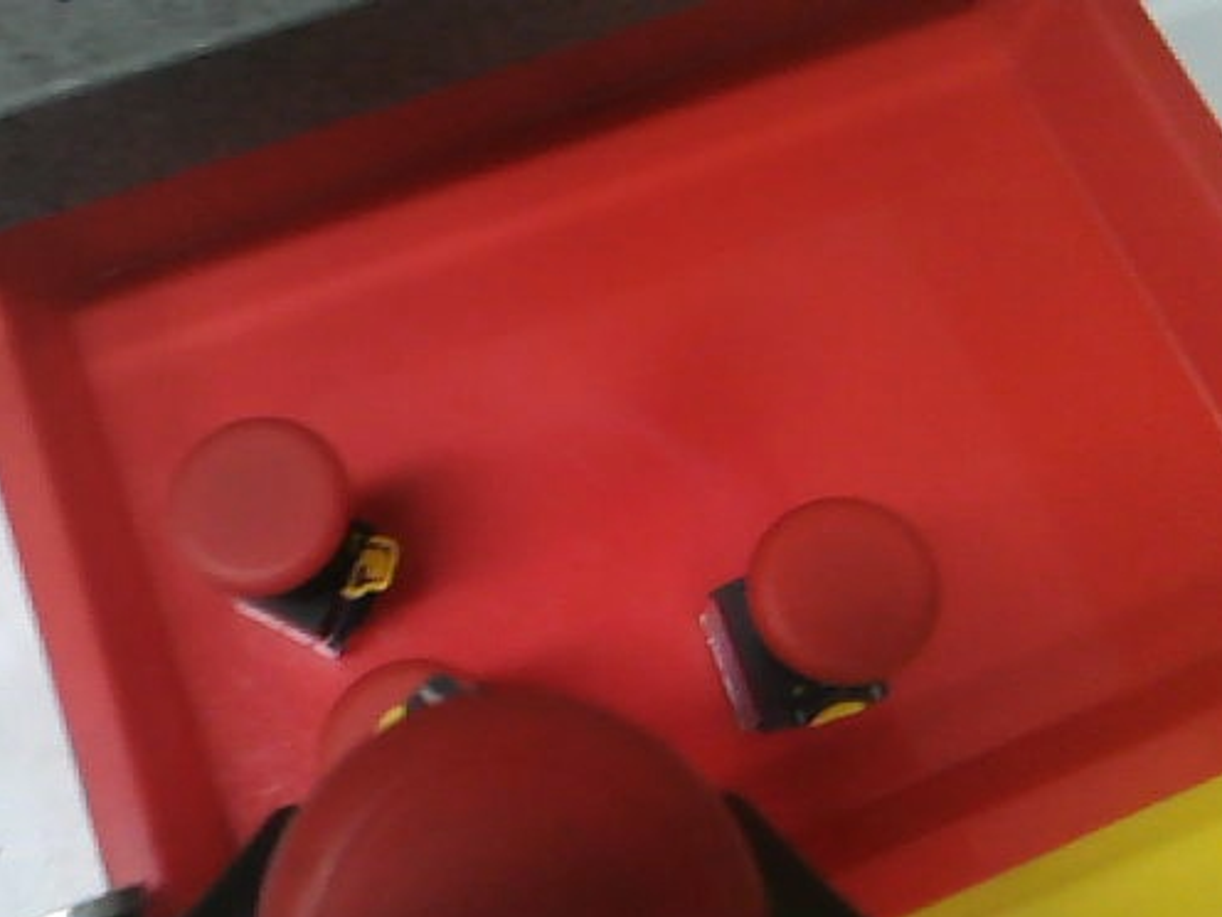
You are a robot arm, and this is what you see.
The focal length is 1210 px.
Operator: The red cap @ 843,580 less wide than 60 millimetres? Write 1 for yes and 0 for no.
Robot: 1
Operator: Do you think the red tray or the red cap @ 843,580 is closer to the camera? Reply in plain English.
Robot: The red cap, I think.
